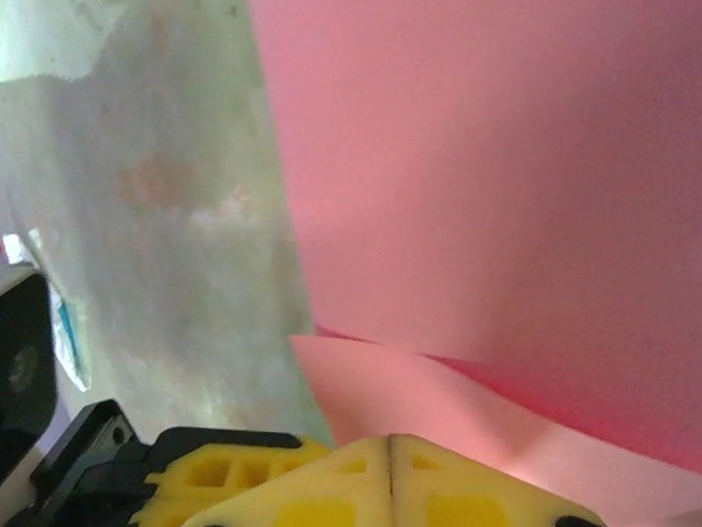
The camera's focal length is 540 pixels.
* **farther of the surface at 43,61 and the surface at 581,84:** The surface at 43,61
